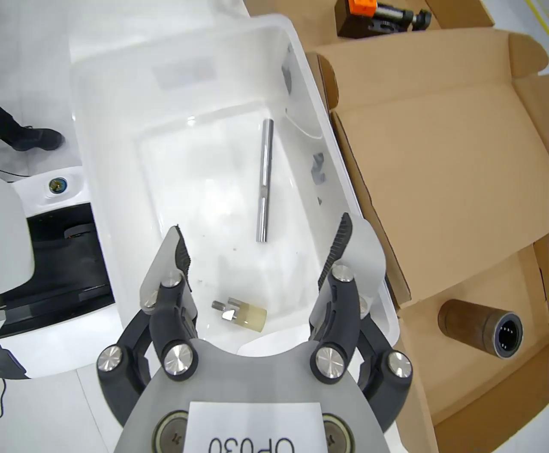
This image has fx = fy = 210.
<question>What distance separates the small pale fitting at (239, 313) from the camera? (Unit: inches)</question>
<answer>8.5 inches.</answer>
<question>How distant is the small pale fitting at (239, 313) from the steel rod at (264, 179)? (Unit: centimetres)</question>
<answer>15.2 centimetres.</answer>
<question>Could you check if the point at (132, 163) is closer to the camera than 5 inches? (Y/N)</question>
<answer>N.</answer>
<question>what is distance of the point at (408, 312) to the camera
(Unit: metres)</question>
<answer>0.248 metres.</answer>
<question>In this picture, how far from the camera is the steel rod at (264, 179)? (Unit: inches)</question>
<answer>9.7 inches.</answer>
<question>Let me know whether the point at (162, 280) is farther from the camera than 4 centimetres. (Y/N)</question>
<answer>Y.</answer>
